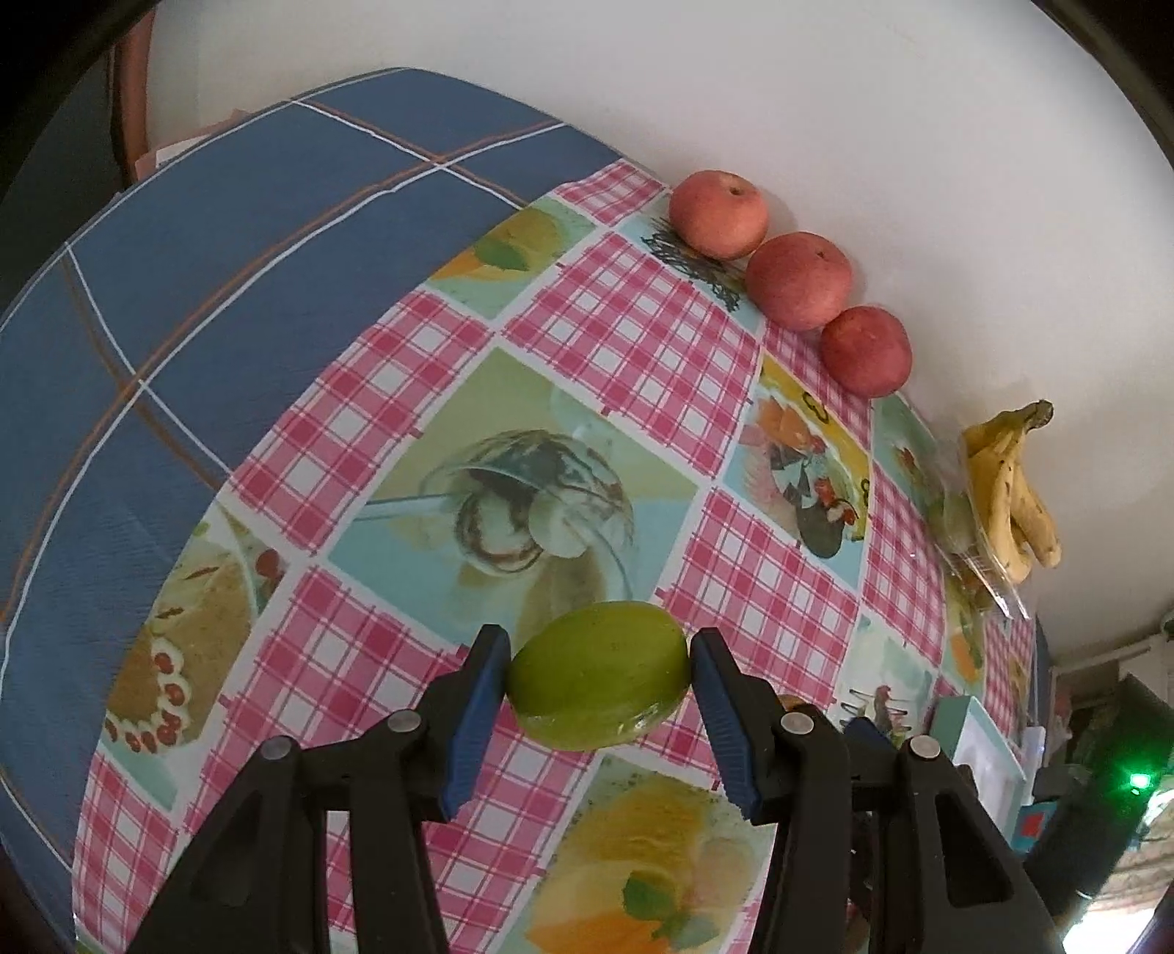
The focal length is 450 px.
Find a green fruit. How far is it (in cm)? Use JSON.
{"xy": [601, 677], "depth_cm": 10.5}
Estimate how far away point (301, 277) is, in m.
0.16
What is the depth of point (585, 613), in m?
0.12
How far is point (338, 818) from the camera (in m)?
0.11
